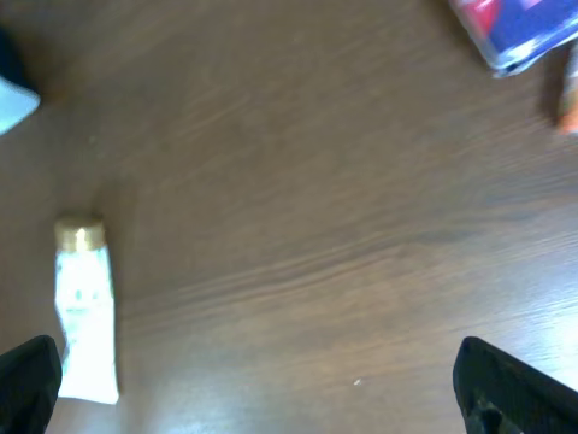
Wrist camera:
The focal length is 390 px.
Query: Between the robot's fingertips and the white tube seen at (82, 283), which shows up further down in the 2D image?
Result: the robot's fingertips
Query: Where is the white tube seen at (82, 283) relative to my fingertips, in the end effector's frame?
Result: 18.1cm left / 16.6cm down / 27.3cm forward
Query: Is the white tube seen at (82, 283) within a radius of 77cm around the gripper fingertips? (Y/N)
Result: Y
